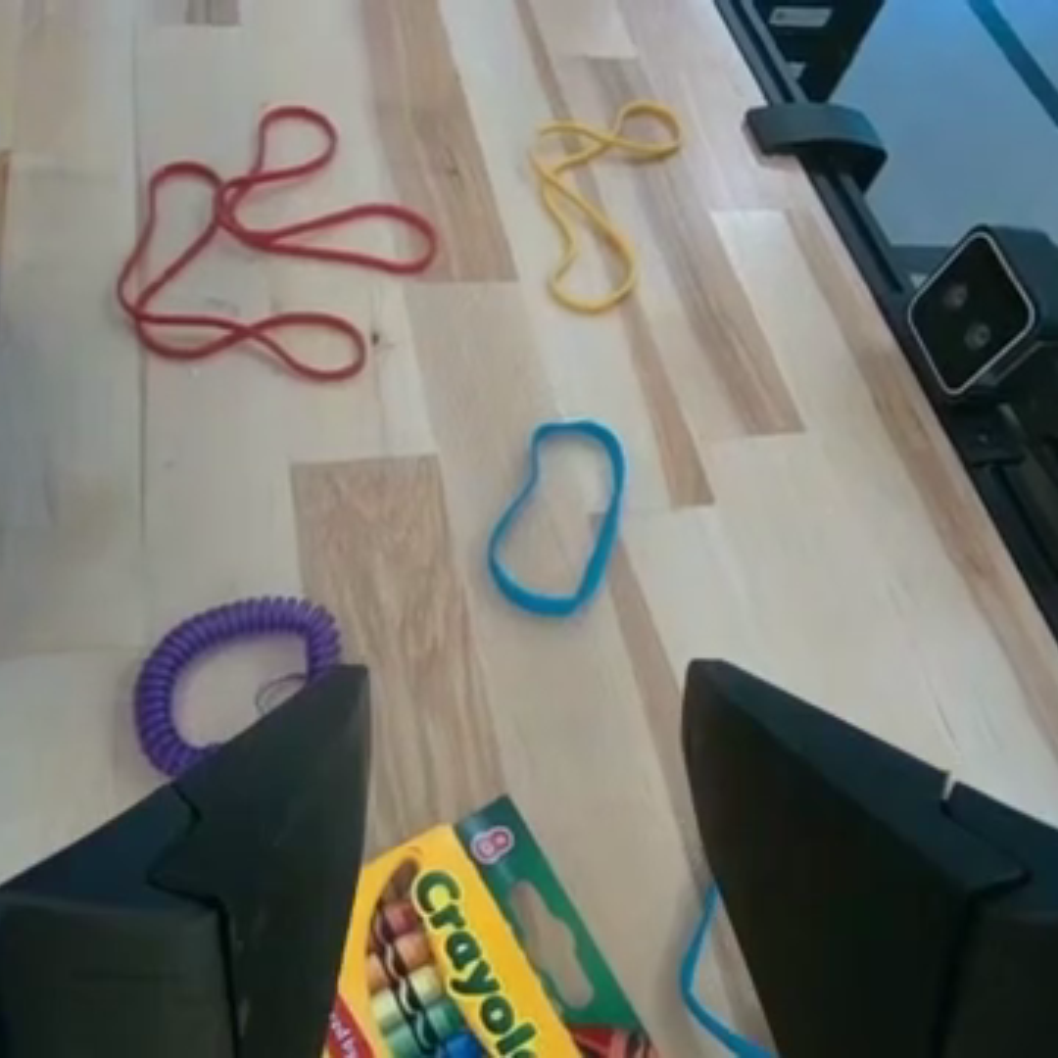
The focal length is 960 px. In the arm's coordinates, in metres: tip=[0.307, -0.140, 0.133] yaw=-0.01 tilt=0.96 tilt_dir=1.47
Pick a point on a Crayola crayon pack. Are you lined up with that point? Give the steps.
Crayola crayon pack: pixel (442, 994)
Spot straight below the gripper: (424, 947)
Offset right in the image ≈ 0.004 m
Offset up in the image ≈ -0.010 m
Image right, in the arm's axes = (cos(yaw), sin(yaw)) = (cos(-0.01), sin(-0.01)) = (1.000, -0.010)
Image up, in the arm's axes = (-sin(yaw), cos(yaw)) = (0.010, 1.000)
Move = offset right · image right + offset up · image up = 0.004 · (1.000, -0.010) + (-0.010) · (0.010, 1.000) = (0.004, -0.010) m
Target = tip + move = (0.307, -0.140) + (0.004, -0.010) = (0.311, -0.150) m
Distance to move = √(0.004² + (-0.010)²) = 0.011 m
Lined up (within 0.02 m)? 0.011 < 0.02, so yes
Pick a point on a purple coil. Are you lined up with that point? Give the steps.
Purple coil: pixel (248, 618)
Spot straight below the gripper: (424, 947)
Offset right in the image ≈ -0.050 m
Offset up in the image ≈ 0.083 m
Image right, in the arm's axes = (cos(yaw), sin(yaw)) = (cos(-0.01), sin(-0.01)) = (1.000, -0.010)
Image up, in the arm's axes = (-sin(yaw), cos(yaw)) = (0.010, 1.000)
Move = offset right · image right + offset up · image up = -0.050 · (1.000, -0.010) + 0.083 · (0.010, 1.000) = (-0.049, 0.084) m
Target = tip + move = (0.307, -0.140) + (-0.049, 0.084) = (0.258, -0.056) m
Distance to move = √((-0.049)² + 0.084²) = 0.097 m
Lined up (within 0.02 m)? 0.097 ≥ 0.02, so no
